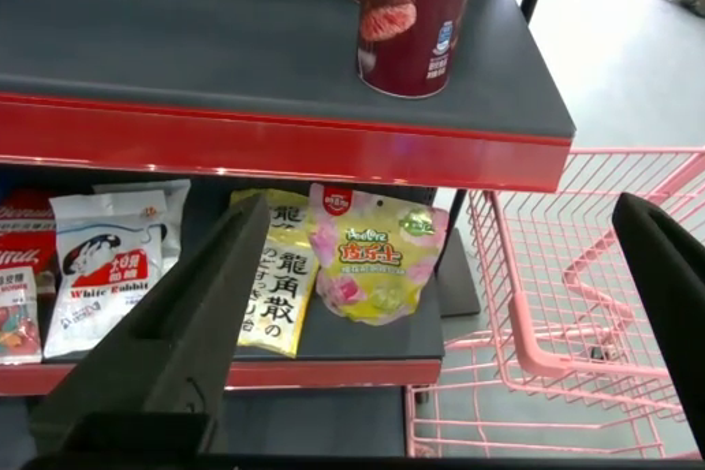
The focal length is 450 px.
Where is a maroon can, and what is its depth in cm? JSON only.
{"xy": [410, 6], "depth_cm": 25.0}
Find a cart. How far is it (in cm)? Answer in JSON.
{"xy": [519, 355], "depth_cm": 44.2}
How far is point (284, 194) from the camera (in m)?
0.746
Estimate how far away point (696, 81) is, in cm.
261.2
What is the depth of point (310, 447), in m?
0.898
